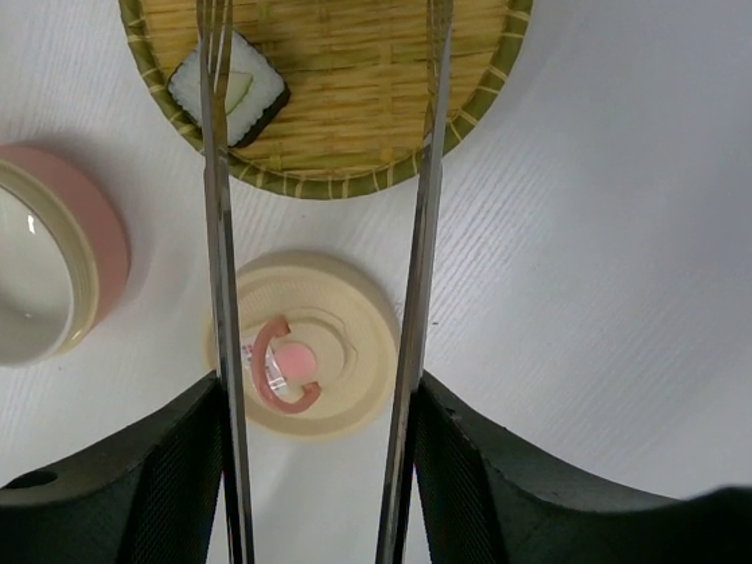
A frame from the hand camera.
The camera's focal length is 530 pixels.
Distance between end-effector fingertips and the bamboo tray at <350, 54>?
approximately 16.2 cm
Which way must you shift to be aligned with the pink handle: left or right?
left
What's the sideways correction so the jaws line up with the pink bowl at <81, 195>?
left 12.5 cm
